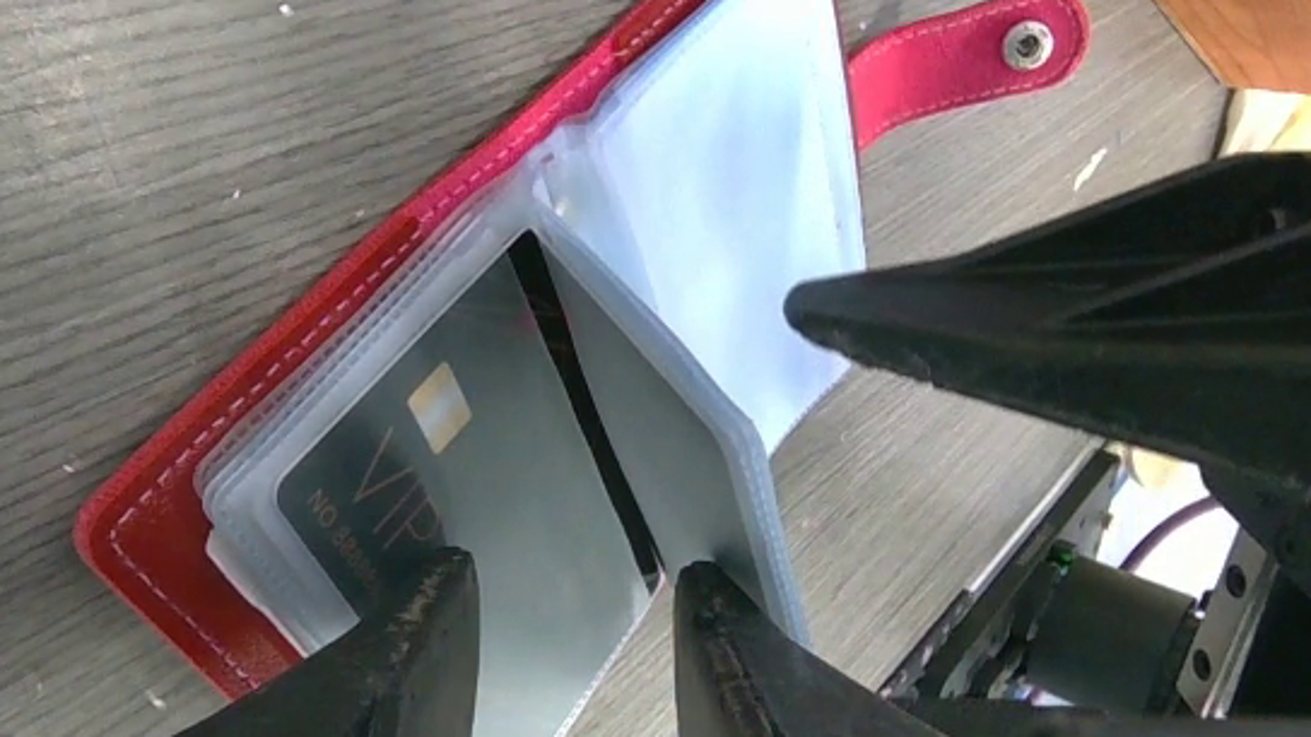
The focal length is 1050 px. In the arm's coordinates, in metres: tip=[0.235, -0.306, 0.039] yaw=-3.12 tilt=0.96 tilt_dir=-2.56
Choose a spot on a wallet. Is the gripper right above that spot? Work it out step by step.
Wallet: pixel (521, 393)
Spot straight below the gripper: (491, 537)
Offset right in the picture ≈ 0.006 m
Offset up in the picture ≈ 0.021 m
Picture right, in the arm's axes = (cos(yaw), sin(yaw)) = (cos(-3.12), sin(-3.12)) = (-1.000, -0.022)
Picture up, in the arm's axes = (-sin(yaw), cos(yaw)) = (0.022, -1.000)
Move = offset right · picture right + offset up · picture up = 0.006 · (-1.000, -0.022) + 0.021 · (0.022, -1.000) = (-0.006, -0.021) m
Target = tip + move = (0.235, -0.306) + (-0.006, -0.021) = (0.229, -0.327) m
Distance to move = √((-0.006)² + (-0.021)²) = 0.022 m
Lined up (within 0.02 m)? 0.022 ≥ 0.02, so no
